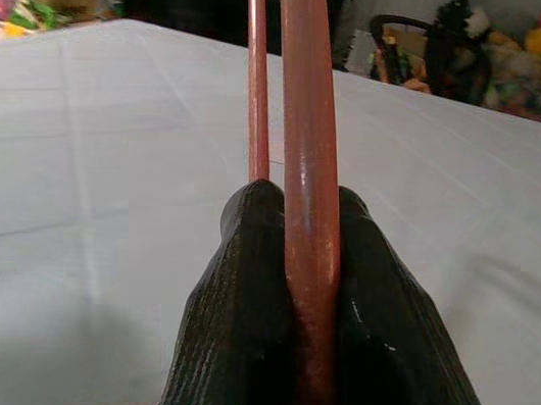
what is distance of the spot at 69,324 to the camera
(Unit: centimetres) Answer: About 18.2 centimetres.
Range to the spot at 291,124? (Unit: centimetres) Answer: About 7.2 centimetres.
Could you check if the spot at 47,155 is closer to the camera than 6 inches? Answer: No.
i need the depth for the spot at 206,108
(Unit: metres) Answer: About 0.431 metres.
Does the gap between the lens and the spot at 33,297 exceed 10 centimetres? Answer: Yes.
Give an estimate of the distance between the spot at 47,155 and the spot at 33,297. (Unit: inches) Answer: About 5.4 inches.
